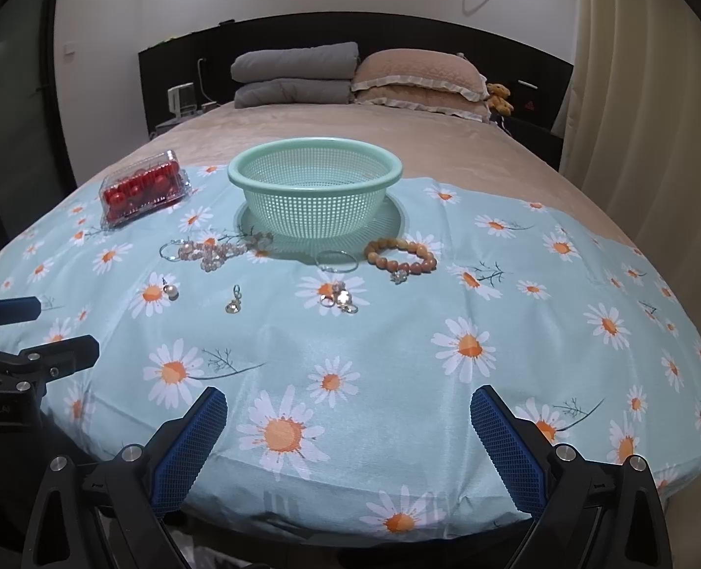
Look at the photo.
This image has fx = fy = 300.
Input: dist point 485,62 to point 551,219 (m)? Number only.
Output: 1.65
Input: What depth would a depth sensor at the camera report for point 386,59 (m)? Number only.
Output: 1.23
Input: what is distance of point 485,62 to the camera
In m, please. Number only.
Output: 1.35
Input: Is point 525,498 nearer the camera than point 98,376, or is it the reverse?
Output: point 525,498
Input: distance camera point 551,219
In m, please. Number only.
Output: 0.41
Input: More than 3 meters between the camera and point 174,112? True or false?
Output: false
